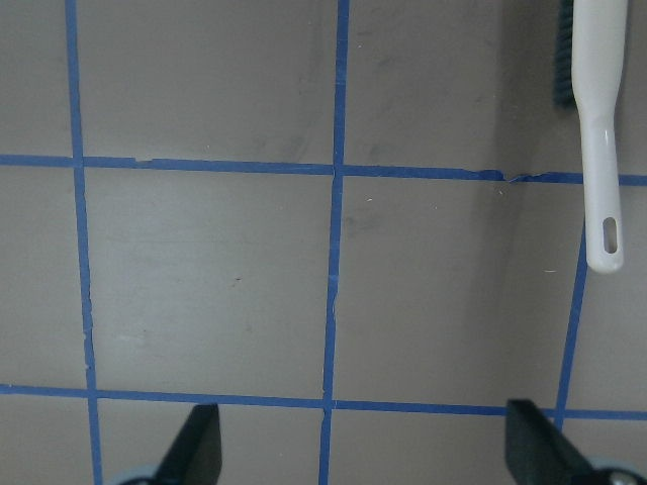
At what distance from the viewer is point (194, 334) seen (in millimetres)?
472

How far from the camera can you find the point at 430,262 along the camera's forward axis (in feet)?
1.480

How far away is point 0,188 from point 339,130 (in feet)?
1.080

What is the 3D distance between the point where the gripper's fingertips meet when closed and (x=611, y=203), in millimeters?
298

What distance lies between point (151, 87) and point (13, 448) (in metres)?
0.416

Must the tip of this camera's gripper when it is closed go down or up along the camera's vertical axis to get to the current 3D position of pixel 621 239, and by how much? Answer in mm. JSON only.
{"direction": "up", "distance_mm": 60}

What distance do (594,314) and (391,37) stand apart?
32.8 centimetres

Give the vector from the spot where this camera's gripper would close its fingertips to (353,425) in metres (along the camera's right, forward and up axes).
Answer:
(0.014, 0.327, -0.134)

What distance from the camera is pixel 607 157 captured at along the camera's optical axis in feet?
1.190

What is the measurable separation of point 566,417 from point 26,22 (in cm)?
64.2

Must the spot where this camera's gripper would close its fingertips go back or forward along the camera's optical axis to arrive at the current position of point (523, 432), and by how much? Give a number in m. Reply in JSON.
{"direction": "back", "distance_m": 0.027}

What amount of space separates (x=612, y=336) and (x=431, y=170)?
9.72 inches

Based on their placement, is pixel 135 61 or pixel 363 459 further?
pixel 363 459

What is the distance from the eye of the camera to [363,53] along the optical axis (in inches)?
16.33

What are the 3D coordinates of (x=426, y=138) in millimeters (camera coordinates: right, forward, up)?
(89, 428, 92)

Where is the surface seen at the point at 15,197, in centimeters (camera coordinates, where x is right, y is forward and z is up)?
(-30.2, 44.8, 4.0)

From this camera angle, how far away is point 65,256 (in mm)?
459

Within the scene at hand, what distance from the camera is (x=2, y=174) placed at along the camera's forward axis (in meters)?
0.444

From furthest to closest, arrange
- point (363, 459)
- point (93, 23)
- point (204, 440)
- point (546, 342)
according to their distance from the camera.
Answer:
point (363, 459)
point (546, 342)
point (93, 23)
point (204, 440)

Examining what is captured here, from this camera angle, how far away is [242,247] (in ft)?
1.485

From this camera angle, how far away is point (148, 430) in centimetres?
49.4

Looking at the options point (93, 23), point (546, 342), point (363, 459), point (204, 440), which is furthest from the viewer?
point (363, 459)

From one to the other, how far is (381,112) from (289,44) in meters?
0.101

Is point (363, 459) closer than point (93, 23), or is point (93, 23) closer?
point (93, 23)

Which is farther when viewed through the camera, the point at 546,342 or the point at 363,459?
the point at 363,459

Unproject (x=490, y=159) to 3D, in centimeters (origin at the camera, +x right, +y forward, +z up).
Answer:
(14.9, 43.1, 7.4)

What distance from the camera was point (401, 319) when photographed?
46.3cm
